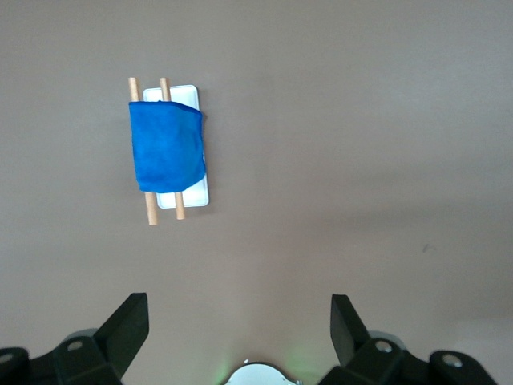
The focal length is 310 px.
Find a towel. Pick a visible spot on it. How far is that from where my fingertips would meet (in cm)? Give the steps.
Where the fingertips would meet: at (239, 313), depth ≈ 16.4 cm
Towel: at (166, 127), depth ≈ 51.1 cm
Forward = object depth − fingertip depth = 51.1 − 16.4 = 34.7 cm
Right of the fingertips ≈ -14.2 cm
Down from the fingertips ≈ -17.4 cm
Straight-line distance = √(forward² + right² + down²) = √(34.7² + (-14.2)² + (-17.4)²) = 41.3 cm
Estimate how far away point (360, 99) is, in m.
0.60
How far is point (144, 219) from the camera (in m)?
0.67
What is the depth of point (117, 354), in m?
0.12
